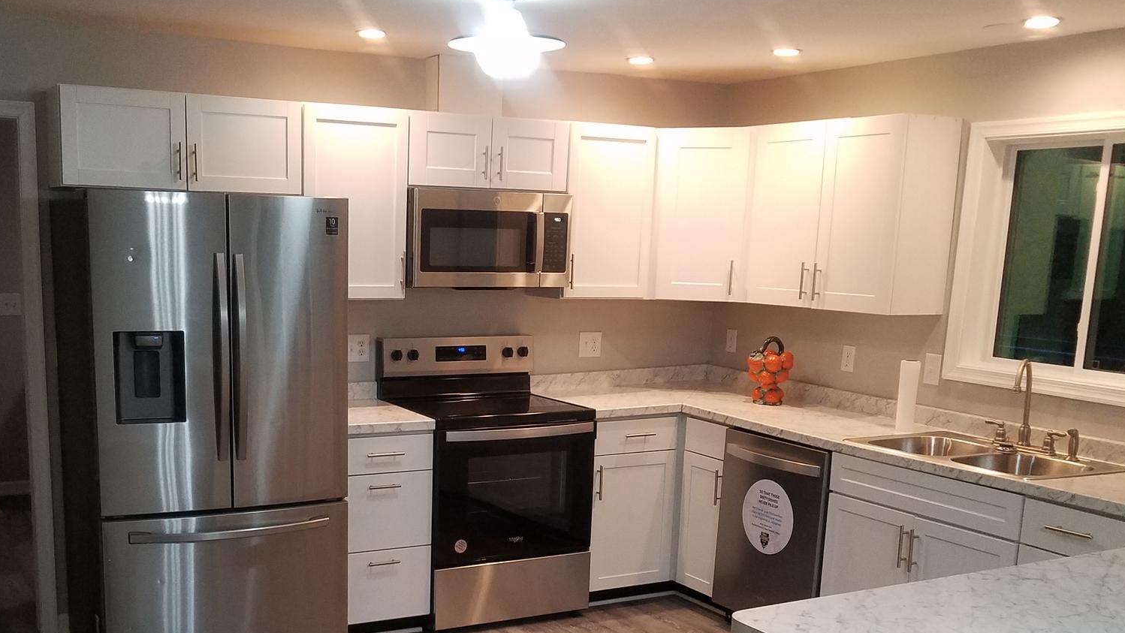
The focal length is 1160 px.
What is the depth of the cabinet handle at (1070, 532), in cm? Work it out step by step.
Edge pixels: (1042, 527), (1093, 538)
Real size ≈ 16.0 cm
Size in pixels = √((1093 − 1042)² + (538 − 527)²) = 52 px
Distance from the camera = focal length × real size / size in pixels = 1160 × 16.0 / 52 = 356.9 cm
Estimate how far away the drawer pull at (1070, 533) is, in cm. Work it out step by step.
Edge pixels: (1043, 526), (1092, 538)
Real size ≈ 15.5 cm
Size in pixels = √((1092 − 1043)² + (538 − 526)²) = 50 px
Distance from the camera = focal length × real size / size in pixels = 1160 × 15.5 / 50 = 359.6 cm
